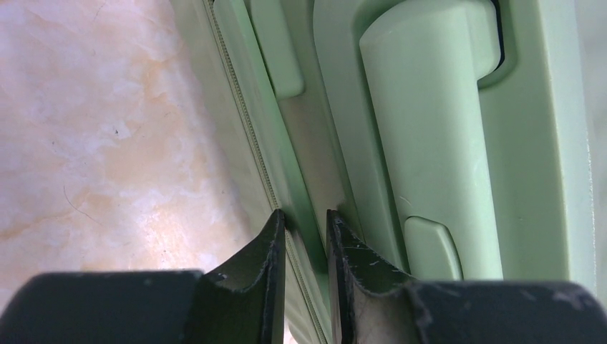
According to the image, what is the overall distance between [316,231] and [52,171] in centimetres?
21.8

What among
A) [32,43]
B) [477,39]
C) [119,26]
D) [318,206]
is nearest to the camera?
[477,39]

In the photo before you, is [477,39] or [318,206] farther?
[318,206]

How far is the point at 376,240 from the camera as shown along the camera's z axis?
0.122 metres

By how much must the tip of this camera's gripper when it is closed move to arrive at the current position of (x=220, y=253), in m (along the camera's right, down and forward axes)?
(-0.088, 0.061, 0.156)

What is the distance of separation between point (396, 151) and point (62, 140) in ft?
0.834

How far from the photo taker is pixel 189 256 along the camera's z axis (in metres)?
0.290

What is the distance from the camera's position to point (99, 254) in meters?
0.252

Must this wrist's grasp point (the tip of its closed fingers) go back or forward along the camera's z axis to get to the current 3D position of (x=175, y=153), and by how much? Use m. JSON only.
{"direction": "forward", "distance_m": 0.126}

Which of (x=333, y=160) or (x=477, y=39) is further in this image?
(x=333, y=160)

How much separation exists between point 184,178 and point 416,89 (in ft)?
0.799

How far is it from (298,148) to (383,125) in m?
0.050

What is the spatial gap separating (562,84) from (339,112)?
68 mm

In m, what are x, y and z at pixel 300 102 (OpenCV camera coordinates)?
(-0.003, -0.029, 0.127)

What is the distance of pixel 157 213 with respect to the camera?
0.893 ft

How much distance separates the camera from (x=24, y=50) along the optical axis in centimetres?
21.7

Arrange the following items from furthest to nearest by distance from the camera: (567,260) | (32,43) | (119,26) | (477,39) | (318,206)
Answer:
(119,26) → (32,43) → (318,206) → (567,260) → (477,39)

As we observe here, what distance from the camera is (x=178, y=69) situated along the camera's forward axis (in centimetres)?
27.1

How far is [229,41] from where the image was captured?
0.131 meters

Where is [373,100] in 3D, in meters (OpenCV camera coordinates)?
(0.021, -0.023, 0.098)

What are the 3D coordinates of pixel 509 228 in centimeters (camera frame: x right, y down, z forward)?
(7.3, 2.0, 11.1)

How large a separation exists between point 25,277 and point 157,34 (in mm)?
215

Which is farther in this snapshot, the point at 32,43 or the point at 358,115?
the point at 32,43

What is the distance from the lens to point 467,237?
0.097m

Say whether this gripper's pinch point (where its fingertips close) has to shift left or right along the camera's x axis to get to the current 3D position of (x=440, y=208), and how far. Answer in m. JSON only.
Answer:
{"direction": "right", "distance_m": 0.042}

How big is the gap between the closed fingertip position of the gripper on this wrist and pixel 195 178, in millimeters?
174

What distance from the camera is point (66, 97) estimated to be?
0.232 metres
